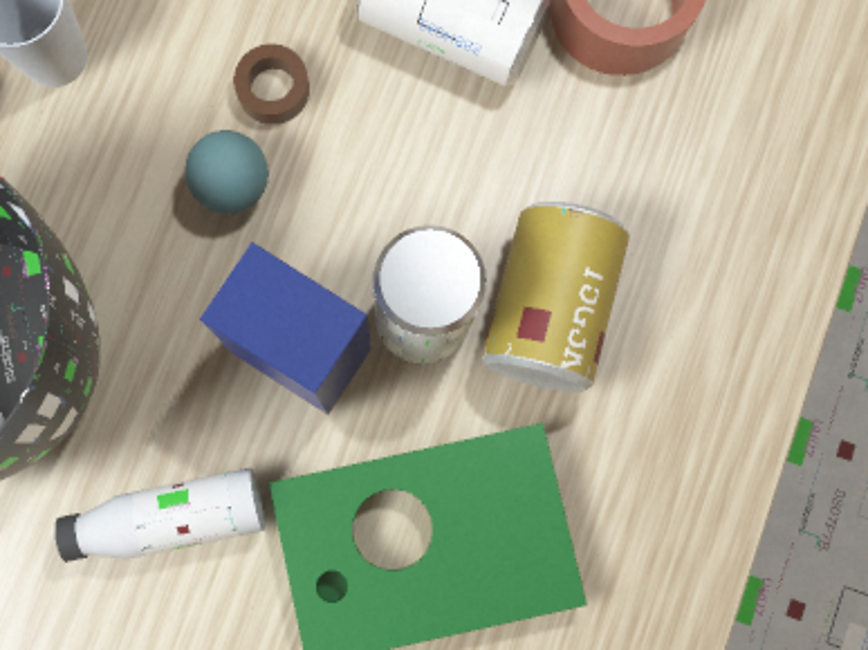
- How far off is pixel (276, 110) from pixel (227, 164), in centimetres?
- approximately 6.9 centimetres
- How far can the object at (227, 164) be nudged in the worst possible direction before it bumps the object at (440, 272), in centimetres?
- approximately 10.4 centimetres
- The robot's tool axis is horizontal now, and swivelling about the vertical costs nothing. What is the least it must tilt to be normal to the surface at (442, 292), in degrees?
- approximately 90°
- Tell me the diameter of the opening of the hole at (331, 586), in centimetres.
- approximately 2.1 centimetres
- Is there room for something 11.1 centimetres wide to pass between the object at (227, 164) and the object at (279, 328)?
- no
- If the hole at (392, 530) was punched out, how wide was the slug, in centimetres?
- approximately 5.3 centimetres
